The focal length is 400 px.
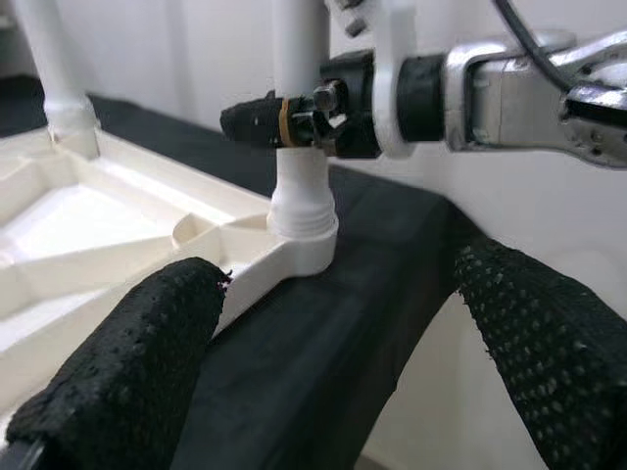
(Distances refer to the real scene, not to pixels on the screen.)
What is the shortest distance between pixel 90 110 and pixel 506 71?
20.12 inches

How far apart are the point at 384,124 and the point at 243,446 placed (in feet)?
0.699

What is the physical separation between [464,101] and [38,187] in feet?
1.557

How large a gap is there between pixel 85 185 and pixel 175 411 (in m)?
0.503

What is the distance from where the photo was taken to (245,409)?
0.254 meters

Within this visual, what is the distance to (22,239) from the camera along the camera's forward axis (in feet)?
1.281

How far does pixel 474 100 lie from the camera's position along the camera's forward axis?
0.226 meters

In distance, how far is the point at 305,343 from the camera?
0.991ft

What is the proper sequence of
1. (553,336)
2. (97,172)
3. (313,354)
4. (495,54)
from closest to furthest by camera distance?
(553,336)
(495,54)
(313,354)
(97,172)

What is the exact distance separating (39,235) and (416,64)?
388 millimetres

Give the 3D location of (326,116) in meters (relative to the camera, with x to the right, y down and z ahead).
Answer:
(0.007, -0.078, 0.262)

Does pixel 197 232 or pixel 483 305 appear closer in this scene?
pixel 483 305

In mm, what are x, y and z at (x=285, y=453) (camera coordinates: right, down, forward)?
(-19, 134, 242)

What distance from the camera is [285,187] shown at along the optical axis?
0.339m

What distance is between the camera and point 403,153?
264 mm

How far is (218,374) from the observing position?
27.5 cm

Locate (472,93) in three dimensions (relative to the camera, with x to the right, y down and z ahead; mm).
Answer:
(89, -80, 224)

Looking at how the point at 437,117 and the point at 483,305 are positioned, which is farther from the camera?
the point at 437,117

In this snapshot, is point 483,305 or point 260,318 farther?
point 260,318

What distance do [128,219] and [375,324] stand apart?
28.5cm

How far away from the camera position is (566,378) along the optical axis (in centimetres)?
6.5

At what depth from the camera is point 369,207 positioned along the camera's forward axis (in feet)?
1.584

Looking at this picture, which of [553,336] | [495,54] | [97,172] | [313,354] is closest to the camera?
[553,336]
